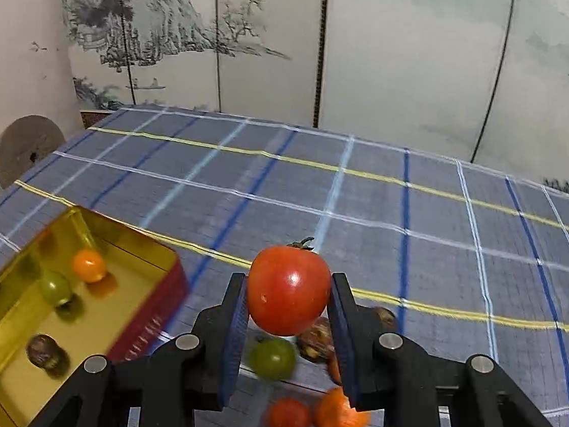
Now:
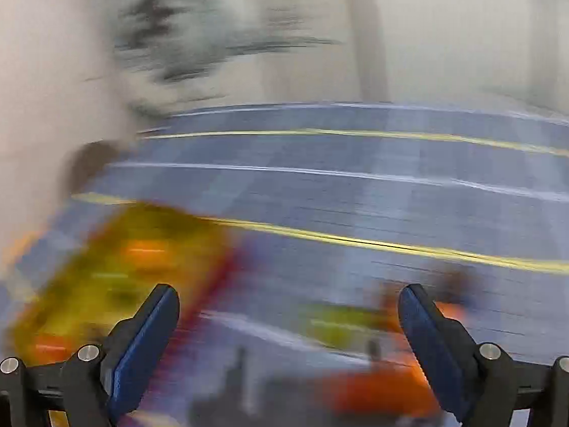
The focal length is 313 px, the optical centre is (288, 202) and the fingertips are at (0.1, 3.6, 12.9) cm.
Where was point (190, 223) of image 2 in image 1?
[142, 243]
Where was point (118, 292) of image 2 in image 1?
[63, 303]
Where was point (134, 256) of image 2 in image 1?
[82, 270]
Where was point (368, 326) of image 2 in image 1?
[302, 358]
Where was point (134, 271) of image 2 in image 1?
[82, 285]
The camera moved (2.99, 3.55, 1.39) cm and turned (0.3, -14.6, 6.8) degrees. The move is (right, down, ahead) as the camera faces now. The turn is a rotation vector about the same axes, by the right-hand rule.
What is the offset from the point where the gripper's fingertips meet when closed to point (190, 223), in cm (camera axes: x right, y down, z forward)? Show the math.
Same point in image 1: (142, 243)
Lens distortion: too large to triangulate
Estimated depth ≈ 31.2 cm
Right of the camera ≈ -10.1 cm
Down from the camera ≈ 2.2 cm
From the fingertips = (right, down, depth) - fingertips = (-10.1, 2.2, 31.2) - (0.1, 3.6, 12.9) = (-10.2, -1.4, 18.3) cm
Is that point where the fingertips would close? no
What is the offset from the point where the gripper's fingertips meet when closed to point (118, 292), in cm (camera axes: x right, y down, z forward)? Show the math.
Same point in image 1: (63, 303)
Lens distortion: too large to triangulate
Estimated depth ≈ 28.5 cm
Right of the camera ≈ -17.9 cm
Down from the camera ≈ 9.4 cm
From the fingertips = (right, down, depth) - fingertips = (-17.9, 9.4, 28.5) - (0.1, 3.6, 12.9) = (-18.0, 5.8, 15.6) cm
Is that point where the fingertips would close? no
